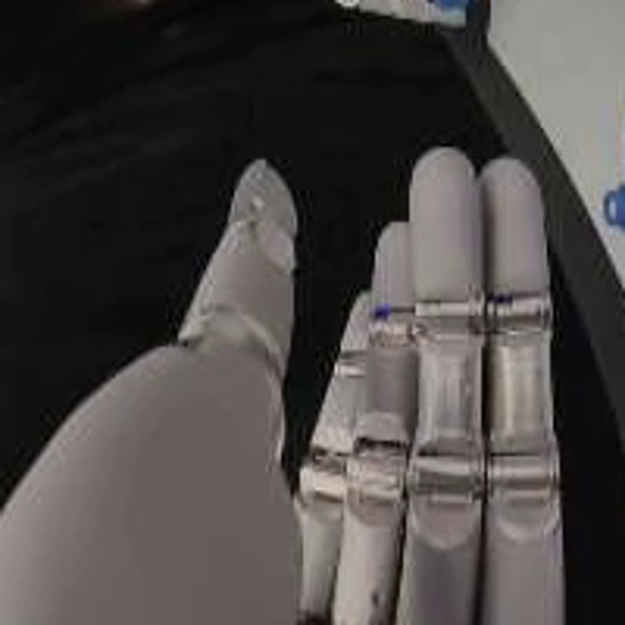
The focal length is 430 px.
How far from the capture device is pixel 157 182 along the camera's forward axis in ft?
3.55

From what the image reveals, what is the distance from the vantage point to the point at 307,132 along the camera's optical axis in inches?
42.01

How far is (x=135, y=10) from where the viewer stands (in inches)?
49.39

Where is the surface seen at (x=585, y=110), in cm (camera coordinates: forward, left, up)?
(25.0, -18.4, 11.1)

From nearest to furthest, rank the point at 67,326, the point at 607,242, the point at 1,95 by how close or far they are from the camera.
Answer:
the point at 607,242 → the point at 67,326 → the point at 1,95

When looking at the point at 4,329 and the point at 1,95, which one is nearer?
the point at 4,329

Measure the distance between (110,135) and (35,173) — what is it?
0.955 feet

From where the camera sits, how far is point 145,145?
1173mm

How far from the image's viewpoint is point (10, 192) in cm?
120.1

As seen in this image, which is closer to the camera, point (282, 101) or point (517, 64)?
point (517, 64)

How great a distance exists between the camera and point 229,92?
1236 mm

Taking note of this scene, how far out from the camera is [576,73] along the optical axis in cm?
25.1

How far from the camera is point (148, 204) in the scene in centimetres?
104.3

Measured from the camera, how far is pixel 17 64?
1.24 metres

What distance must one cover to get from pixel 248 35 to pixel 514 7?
49.26 inches

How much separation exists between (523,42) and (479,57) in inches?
4.52

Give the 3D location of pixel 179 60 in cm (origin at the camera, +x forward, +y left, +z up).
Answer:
(137.1, 44.0, 71.9)

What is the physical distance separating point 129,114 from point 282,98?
52.0cm

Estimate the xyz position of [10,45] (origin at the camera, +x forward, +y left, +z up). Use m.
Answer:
(1.196, 1.041, 0.820)

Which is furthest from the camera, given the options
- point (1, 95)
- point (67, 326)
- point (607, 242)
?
point (1, 95)

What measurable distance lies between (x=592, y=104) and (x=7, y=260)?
4.334 feet

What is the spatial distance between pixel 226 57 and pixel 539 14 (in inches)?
49.85

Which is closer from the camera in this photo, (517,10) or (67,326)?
(517,10)
